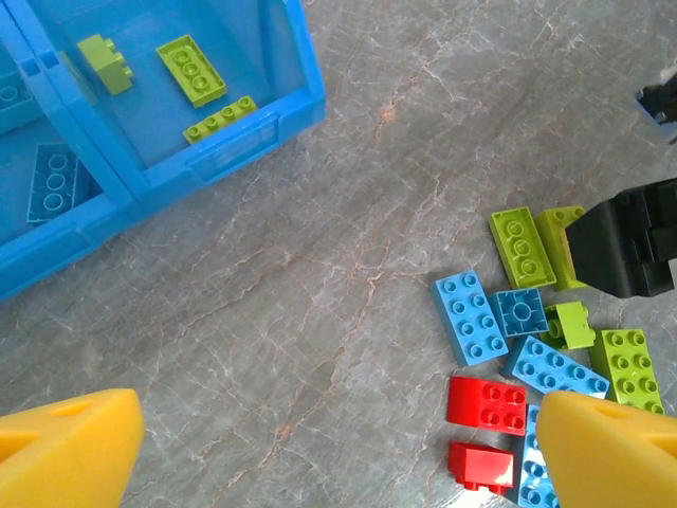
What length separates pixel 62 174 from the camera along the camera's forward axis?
0.989 ft

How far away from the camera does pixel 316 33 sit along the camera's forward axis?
1.273 ft

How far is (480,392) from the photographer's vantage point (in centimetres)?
28.2

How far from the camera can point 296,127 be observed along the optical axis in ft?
1.041

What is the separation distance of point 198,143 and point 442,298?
203 millimetres

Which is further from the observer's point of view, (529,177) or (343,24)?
(343,24)

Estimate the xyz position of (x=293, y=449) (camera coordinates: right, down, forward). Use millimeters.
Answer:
(-27, 132, 283)

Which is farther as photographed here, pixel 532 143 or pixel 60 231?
pixel 532 143

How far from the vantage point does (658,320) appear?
1.059 ft

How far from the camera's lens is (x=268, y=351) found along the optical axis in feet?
0.986

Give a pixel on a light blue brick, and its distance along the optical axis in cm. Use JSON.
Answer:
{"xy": [51, 181], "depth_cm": 30.1}

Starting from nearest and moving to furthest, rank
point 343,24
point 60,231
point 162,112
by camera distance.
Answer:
point 60,231 → point 162,112 → point 343,24

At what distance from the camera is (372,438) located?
28.7 cm

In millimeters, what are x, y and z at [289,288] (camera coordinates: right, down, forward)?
(-33, 25, 315)

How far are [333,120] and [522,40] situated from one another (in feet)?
0.677

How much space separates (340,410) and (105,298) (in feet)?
0.623

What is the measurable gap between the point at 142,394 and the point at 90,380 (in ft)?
0.125

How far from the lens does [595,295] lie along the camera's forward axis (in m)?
0.326
